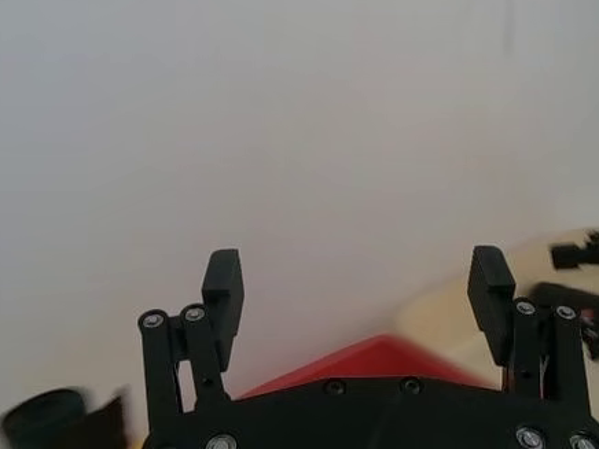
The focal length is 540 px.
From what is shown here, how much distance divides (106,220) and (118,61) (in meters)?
0.114

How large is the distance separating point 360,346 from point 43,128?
0.341 meters

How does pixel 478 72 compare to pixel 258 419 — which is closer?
pixel 258 419

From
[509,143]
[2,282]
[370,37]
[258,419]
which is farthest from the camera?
[509,143]

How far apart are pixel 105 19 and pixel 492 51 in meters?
0.465

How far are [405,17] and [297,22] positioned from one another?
145 mm

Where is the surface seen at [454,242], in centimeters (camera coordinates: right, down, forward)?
(19.7, 2.3, 67.4)

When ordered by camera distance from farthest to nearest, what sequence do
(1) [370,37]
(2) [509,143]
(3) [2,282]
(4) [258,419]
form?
(2) [509,143], (1) [370,37], (3) [2,282], (4) [258,419]

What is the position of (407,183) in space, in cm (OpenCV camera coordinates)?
(12.3, -4.7, 60.5)

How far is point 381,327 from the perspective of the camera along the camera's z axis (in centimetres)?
61.2

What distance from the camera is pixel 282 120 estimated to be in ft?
1.590

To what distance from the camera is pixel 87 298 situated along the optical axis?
40.6 cm

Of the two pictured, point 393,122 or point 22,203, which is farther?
point 393,122

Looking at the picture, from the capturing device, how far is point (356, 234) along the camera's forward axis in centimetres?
57.0

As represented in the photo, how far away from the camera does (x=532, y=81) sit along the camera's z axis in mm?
705

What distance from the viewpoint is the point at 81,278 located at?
0.402 meters

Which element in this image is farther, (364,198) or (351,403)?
(364,198)

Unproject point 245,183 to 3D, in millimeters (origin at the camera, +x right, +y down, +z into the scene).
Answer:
(-46, -36, 475)

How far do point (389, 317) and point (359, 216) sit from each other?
131 mm

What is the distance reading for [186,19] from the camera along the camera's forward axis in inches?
16.12

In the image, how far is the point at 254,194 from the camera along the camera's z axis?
483mm

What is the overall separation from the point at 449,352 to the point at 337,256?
0.589 feet

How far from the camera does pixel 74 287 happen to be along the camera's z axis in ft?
1.312
